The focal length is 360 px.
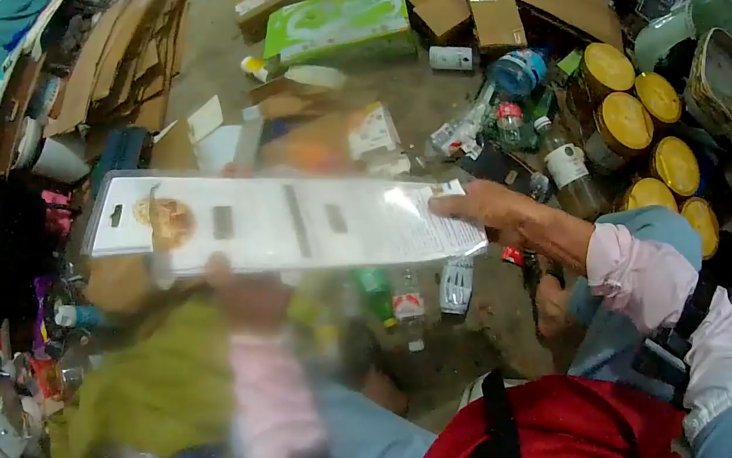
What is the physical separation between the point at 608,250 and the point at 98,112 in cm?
138.7

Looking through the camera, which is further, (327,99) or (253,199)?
(327,99)

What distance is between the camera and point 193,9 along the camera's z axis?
1214 millimetres

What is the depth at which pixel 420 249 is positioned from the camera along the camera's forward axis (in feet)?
1.165

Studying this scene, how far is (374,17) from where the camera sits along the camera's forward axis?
82.1 centimetres

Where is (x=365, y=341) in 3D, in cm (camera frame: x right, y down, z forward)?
(0.1, 23.6, 73.8)

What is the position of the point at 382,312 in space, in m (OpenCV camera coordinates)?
(0.036, 0.174, 0.747)

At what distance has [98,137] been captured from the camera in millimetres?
974

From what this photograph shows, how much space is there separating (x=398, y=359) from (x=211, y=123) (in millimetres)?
860

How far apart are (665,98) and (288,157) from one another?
877mm

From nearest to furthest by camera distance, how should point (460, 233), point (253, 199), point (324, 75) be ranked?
point (253, 199) < point (460, 233) < point (324, 75)

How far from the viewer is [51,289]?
907 millimetres

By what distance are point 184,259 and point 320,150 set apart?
1.984 ft

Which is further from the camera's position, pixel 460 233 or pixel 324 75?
pixel 324 75

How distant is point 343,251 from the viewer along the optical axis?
32.6 centimetres

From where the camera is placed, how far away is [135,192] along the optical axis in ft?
0.869

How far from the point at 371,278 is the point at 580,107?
0.618 metres

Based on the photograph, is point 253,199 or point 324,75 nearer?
point 253,199

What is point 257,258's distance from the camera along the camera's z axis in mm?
289

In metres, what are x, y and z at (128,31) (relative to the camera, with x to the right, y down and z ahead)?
(-0.830, -0.750, 0.953)

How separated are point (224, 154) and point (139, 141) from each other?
0.364m

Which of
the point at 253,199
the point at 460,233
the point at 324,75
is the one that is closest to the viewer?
the point at 253,199

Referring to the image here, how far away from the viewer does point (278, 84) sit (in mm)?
911
